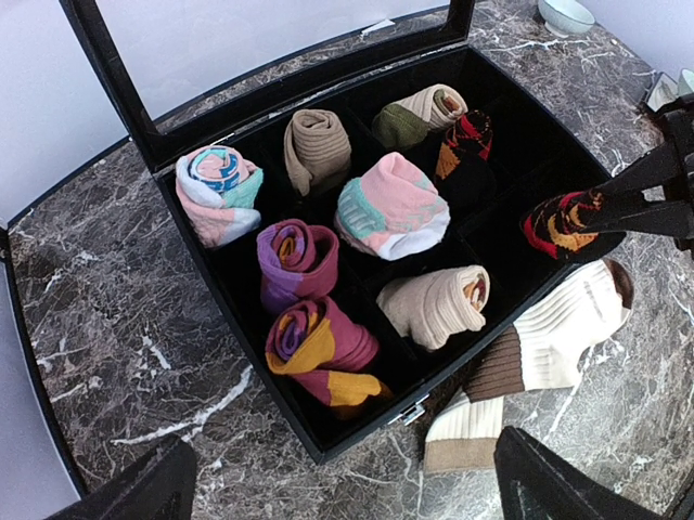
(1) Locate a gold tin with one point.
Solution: The camera can't see the gold tin from here.
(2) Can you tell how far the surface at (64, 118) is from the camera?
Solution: 32.2cm
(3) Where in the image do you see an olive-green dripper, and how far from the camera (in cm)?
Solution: I can't answer that: there isn't an olive-green dripper in the photo.
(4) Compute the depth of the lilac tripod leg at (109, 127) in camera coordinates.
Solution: I can't see the lilac tripod leg here.
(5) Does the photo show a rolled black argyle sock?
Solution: yes
